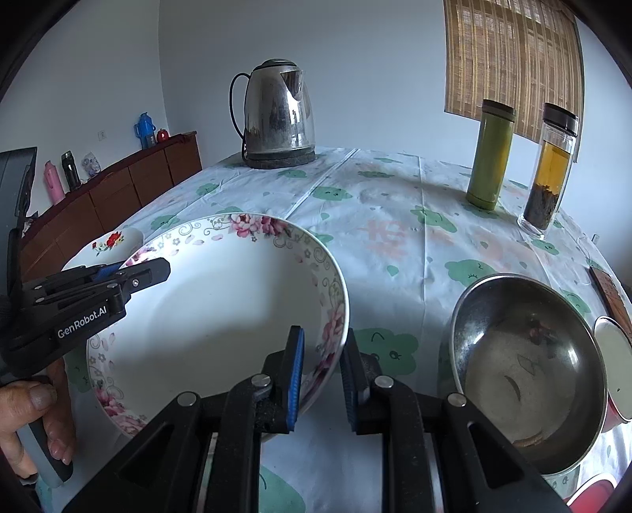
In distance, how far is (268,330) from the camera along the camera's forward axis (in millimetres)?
152

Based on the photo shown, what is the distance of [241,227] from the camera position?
0.610 ft

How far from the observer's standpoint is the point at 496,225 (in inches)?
11.51

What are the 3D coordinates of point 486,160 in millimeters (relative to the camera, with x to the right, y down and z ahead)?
(272, -179, 291)

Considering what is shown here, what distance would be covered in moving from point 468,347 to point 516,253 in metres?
0.21

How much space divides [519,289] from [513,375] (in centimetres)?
5.7

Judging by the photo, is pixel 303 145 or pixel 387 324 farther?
pixel 303 145

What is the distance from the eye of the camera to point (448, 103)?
116.2 cm

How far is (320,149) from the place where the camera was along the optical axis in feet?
1.93

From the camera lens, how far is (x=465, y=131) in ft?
4.00

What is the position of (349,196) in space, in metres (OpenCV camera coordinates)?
(0.045, -0.110, 0.343)

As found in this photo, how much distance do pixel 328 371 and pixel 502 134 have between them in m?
0.41

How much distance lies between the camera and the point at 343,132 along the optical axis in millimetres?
1540

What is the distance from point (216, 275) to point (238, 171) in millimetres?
380

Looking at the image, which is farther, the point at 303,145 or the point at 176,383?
the point at 303,145

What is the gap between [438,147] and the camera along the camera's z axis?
1373mm

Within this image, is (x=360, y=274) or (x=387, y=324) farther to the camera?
(x=360, y=274)

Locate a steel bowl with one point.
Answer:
[525, 363]
